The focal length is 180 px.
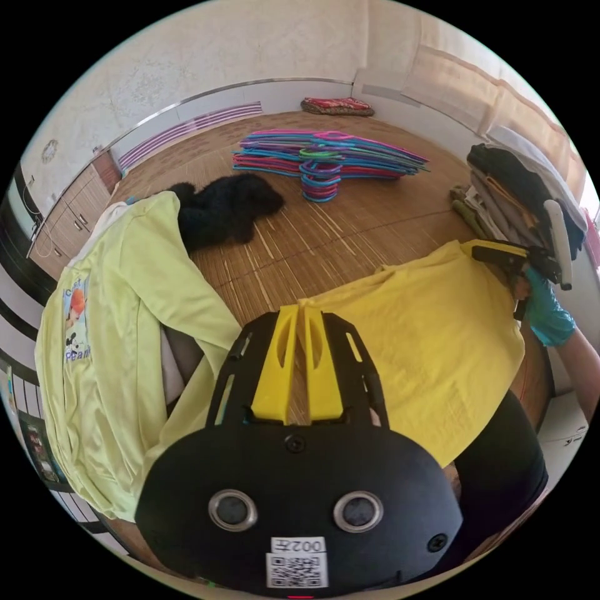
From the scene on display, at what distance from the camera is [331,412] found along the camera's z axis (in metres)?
0.060

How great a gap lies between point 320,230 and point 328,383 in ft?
0.831

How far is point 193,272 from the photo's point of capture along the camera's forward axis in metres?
0.181

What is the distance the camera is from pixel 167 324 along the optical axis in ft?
0.506

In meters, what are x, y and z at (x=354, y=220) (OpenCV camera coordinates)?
(0.090, -0.149, 0.286)

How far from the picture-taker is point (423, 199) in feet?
1.132

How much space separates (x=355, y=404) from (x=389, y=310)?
163 millimetres

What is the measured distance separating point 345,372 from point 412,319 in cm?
16.4

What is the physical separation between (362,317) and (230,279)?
17.9 centimetres

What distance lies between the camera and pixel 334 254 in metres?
0.250

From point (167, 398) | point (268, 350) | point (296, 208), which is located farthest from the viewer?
point (296, 208)

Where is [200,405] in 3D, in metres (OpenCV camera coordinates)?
(-0.088, 0.086, 0.122)

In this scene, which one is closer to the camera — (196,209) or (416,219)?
(196,209)

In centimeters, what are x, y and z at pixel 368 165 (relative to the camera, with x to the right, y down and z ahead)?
(14.5, -31.3, 31.0)

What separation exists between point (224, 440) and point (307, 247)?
250mm

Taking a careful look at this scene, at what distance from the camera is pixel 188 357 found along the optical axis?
0.520 ft

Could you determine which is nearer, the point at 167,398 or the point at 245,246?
the point at 167,398

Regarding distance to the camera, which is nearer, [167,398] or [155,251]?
[167,398]

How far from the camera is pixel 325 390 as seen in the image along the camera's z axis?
68mm

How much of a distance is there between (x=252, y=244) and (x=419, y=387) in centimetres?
29.5

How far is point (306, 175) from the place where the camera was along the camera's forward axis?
26.6cm

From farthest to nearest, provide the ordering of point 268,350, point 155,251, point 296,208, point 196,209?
point 296,208 > point 196,209 > point 155,251 > point 268,350

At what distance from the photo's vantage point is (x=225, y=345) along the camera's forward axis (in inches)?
5.92
